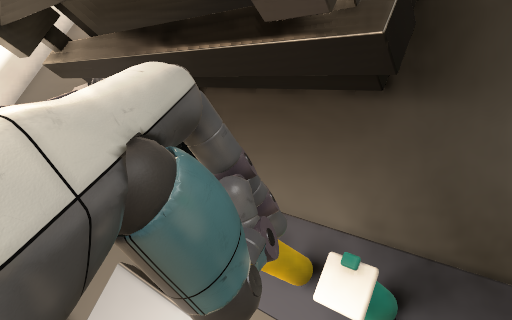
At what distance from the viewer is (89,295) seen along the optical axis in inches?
17.01

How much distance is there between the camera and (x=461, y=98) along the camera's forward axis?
0.29 m

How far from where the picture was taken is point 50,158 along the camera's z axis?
73mm

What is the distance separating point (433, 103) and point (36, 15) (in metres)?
0.72

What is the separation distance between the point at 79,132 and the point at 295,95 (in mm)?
347

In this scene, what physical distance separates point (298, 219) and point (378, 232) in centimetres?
7.2

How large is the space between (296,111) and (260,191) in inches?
8.74

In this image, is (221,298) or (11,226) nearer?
(11,226)

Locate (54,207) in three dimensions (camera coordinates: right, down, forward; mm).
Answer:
(-42, 10, 69)

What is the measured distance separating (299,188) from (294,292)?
103 mm

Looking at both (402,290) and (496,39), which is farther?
(496,39)

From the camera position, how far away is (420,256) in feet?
0.80

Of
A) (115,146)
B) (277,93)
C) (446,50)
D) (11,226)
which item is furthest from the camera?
(277,93)

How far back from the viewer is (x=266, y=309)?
0.29 metres

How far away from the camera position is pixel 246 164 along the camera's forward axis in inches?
7.03

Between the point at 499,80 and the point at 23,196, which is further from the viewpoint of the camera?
the point at 499,80

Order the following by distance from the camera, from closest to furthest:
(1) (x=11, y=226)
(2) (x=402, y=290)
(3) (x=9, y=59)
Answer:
1. (1) (x=11, y=226)
2. (2) (x=402, y=290)
3. (3) (x=9, y=59)

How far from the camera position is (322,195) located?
0.32m

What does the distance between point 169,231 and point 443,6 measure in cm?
39.2

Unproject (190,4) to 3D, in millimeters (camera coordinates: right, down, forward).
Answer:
(-89, -212, 447)

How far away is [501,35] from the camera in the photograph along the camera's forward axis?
0.30 m

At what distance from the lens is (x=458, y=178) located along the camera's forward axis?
0.27m

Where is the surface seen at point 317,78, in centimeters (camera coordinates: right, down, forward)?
(6.9, -9.2, 37.1)
